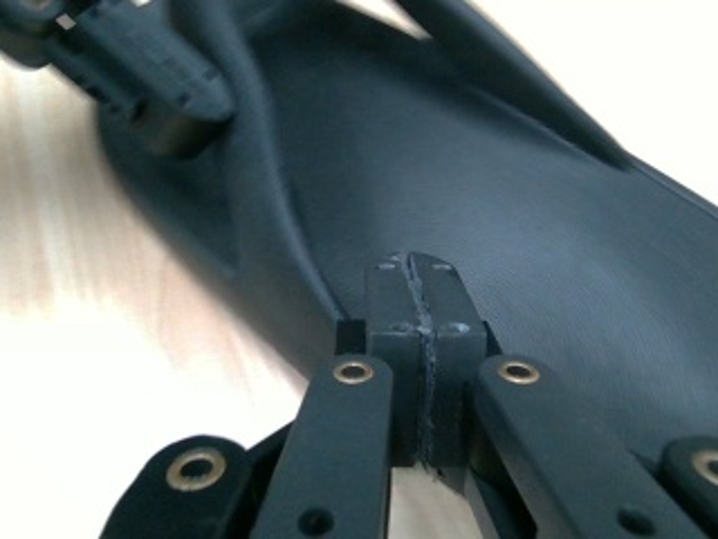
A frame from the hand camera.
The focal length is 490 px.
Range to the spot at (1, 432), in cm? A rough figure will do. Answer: Roughly 16 centimetres.
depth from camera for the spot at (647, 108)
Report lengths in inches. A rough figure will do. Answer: I'd say 6 inches.
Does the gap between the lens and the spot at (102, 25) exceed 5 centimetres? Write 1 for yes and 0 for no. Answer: 1
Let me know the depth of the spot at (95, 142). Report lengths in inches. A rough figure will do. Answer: Somewhere near 9 inches.
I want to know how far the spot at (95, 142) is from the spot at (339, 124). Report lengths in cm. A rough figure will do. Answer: They're about 12 centimetres apart.
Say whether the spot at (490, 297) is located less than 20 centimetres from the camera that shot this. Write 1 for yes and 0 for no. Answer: 1
